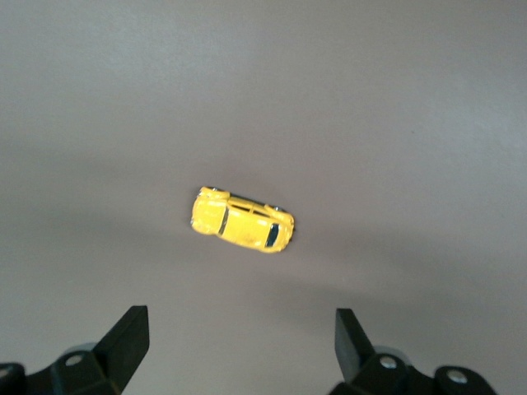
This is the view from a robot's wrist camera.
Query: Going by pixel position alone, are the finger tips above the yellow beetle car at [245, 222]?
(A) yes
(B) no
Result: B
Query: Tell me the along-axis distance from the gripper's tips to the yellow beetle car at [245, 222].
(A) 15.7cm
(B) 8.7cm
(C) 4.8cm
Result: A
